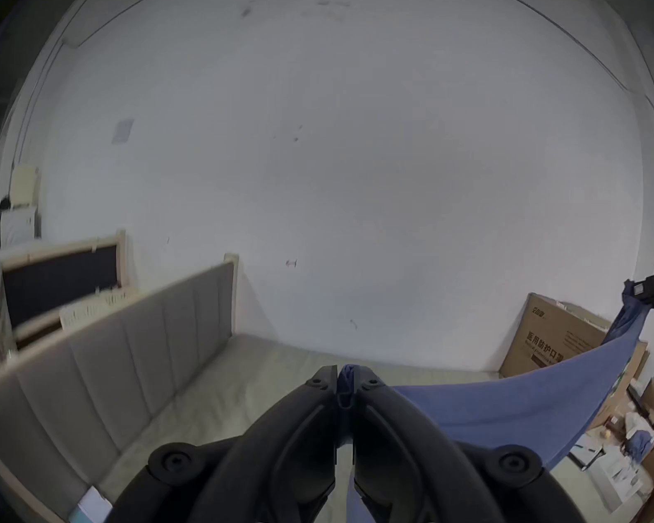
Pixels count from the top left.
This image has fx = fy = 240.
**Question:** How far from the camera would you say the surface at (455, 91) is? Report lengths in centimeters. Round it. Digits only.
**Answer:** 81

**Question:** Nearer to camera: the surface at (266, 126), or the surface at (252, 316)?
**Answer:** surface at (266, 126)

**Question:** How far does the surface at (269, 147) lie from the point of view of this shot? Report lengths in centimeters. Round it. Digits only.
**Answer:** 96

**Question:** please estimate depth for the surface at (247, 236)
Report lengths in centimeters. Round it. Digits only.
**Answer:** 104

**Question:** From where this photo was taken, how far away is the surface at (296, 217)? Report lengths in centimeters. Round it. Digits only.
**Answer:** 100

